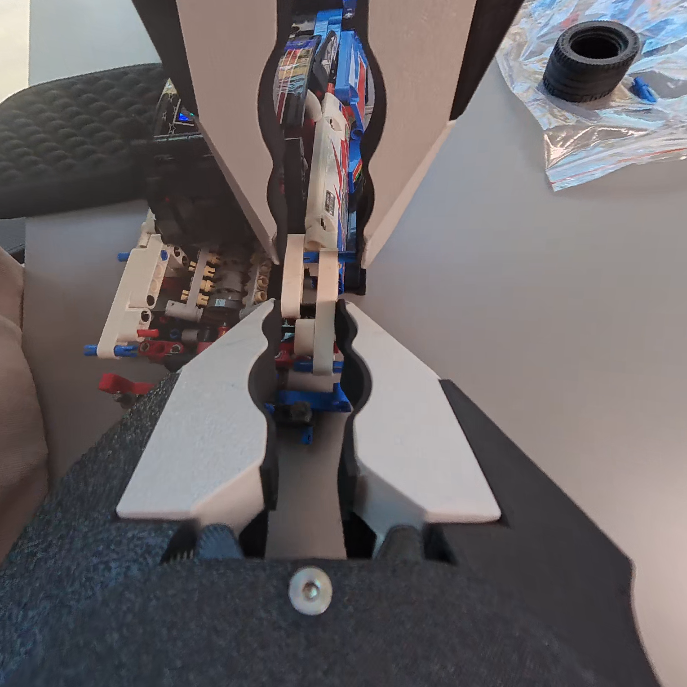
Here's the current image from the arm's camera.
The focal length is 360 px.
- From where the camera stands, is the black tyre at (591, 62) or the surface at (285, 191) closer? Answer in a sentence.
- The nearer one is the surface at (285, 191).
- Looking at this photo, what's the depth of the plastic bag at (651, 129)? Tell me briefly.
- Depth: 21.2 centimetres.
- Range to the counter at (535, 325)? Answer in a sentence.
- I'd estimate 18.5 centimetres.
- What's the camera depth reading for the surface at (193, 293)? Tell me briefly.
- 16.0 centimetres or so.
- Camera-wise, the surface at (372, 561) or the surface at (620, 88), which is closer? Tell me briefly.
- The surface at (372, 561), I think.
- Estimate the distance from the camera to the surface at (549, 99). Answer in a sentence.
- That's 24.0 centimetres.
- whether the surface at (656, 520) is farther from the viewer than the surface at (585, 331)
Write 1 for yes and 0 for no.
- 0
